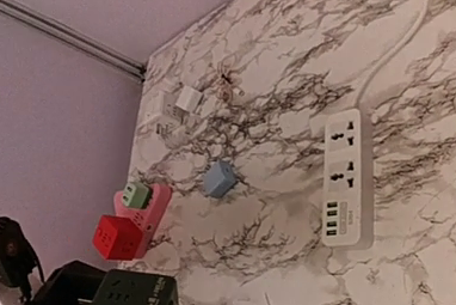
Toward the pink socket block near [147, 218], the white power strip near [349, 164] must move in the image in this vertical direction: down.
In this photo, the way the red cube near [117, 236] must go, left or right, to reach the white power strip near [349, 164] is right.
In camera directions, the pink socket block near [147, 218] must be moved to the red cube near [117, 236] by 38 millimeters to the left, 27 millimeters down and 48 millimeters back.
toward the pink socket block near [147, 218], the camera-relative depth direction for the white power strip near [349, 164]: farther
